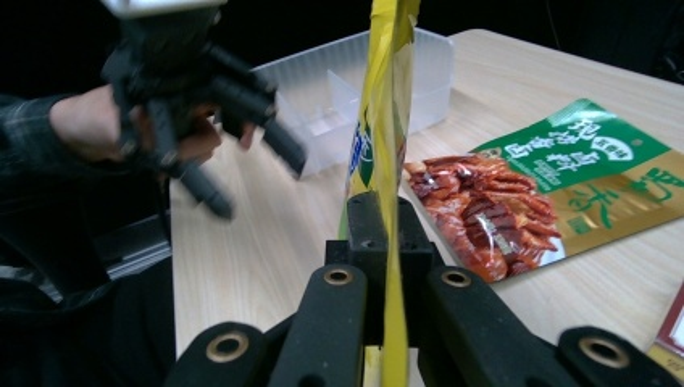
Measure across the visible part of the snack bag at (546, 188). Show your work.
Actual size ≈ 22.8 cm
Edges: (438, 228), (666, 145)
Apparent size = √((666 − 438)² + (228 − 145)²) = 243 px
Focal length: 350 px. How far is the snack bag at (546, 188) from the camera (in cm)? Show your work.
Depth = focal length × actual size / apparent size = 350 × 22.8 / 243 = 32.8 cm
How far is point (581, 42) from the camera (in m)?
1.258
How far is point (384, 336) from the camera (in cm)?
7.0
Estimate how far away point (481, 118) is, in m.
0.432
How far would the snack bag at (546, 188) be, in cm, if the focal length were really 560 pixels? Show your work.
Depth = focal length × actual size / apparent size = 560 × 22.8 / 243 = 52.5 cm
